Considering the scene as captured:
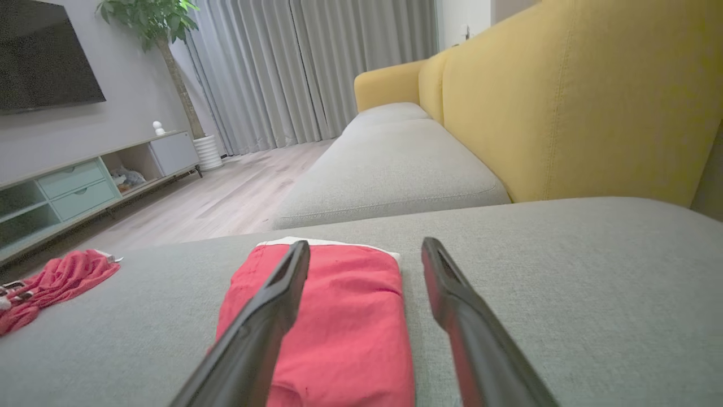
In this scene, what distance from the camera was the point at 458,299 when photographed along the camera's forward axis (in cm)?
8.2

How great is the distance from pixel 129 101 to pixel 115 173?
2.735ft

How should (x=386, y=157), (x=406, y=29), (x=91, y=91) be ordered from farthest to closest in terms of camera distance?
(x=406, y=29)
(x=91, y=91)
(x=386, y=157)

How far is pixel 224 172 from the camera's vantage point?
301.5 cm

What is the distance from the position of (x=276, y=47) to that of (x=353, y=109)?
1160 millimetres

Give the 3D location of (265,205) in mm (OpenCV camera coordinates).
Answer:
(-622, -134, 1806)

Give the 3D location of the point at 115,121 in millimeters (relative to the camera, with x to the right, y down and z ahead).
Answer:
(-2206, -935, 2420)

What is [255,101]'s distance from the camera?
3.631 m

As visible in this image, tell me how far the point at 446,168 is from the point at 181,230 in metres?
1.640

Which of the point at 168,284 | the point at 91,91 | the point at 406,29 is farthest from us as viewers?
the point at 406,29

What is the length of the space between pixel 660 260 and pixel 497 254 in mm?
151

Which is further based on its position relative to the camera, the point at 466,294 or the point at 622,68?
the point at 622,68

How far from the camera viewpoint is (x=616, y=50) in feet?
1.324

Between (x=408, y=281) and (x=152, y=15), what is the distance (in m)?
3.662

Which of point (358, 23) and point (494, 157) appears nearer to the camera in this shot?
point (494, 157)

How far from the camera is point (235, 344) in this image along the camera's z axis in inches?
2.56

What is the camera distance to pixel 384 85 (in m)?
2.610

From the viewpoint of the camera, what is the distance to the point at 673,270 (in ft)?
0.808

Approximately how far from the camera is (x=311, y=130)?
146.96 inches

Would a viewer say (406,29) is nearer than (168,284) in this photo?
No

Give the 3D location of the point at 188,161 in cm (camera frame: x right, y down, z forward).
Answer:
(-174.5, -65.4, 279.0)

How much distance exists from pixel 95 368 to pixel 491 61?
930 millimetres

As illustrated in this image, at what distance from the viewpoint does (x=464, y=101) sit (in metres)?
0.998
